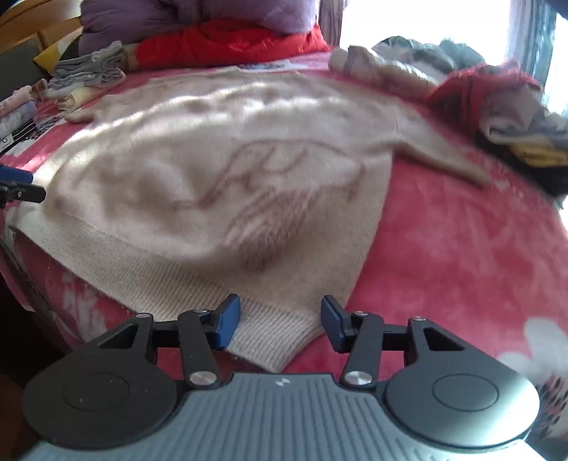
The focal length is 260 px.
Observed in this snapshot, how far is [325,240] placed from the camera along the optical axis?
18.7cm

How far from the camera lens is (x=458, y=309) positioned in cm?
15.5

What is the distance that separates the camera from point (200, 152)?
0.850 feet

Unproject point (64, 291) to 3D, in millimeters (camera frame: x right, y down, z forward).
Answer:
(-185, 45, 166)

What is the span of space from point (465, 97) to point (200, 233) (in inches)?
16.09

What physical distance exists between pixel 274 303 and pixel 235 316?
1.35 inches

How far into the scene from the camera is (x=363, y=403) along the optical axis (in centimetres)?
4.8

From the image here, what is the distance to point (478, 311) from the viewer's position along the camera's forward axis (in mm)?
151

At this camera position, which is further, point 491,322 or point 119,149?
point 119,149

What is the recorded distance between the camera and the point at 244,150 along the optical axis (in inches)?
10.30

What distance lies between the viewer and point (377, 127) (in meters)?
0.30

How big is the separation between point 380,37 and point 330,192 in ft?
8.09

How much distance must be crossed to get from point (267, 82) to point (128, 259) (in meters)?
0.39

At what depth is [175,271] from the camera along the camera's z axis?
17.1 cm

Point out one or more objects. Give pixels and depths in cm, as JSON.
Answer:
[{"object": "pink bedspread", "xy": [462, 241], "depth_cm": 19.6}, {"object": "ribbed hem", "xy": [199, 284], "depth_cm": 16.6}]

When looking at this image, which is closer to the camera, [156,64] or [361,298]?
[361,298]

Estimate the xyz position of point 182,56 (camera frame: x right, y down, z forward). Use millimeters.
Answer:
(-267, -496, 557)
